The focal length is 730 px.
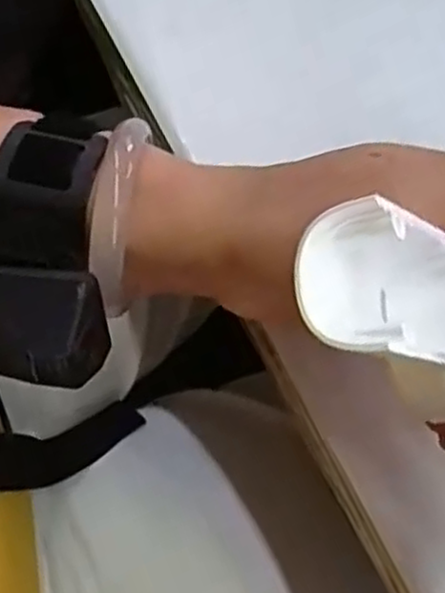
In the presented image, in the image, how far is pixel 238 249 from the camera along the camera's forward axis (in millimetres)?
227

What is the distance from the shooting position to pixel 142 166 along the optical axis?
0.237 m

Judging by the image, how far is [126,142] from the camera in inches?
9.57

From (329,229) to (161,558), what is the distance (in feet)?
0.897

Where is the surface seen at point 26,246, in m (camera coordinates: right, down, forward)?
(-0.064, -0.016, 0.235)

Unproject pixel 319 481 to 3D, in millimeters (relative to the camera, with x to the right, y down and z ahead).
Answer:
(51, 100, 438)

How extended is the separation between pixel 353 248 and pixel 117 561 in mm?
268

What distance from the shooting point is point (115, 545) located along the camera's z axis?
1.317ft

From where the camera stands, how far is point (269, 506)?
1.456 ft

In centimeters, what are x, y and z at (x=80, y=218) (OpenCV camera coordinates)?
(-4.6, -2.5, 23.1)

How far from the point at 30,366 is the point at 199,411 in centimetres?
25.3

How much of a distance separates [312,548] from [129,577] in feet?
0.337

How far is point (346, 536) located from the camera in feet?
1.402

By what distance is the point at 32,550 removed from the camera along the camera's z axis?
1.180 ft

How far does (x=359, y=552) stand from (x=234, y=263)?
0.806 ft

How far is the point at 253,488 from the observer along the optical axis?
1.470 feet

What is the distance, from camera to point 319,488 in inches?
17.19
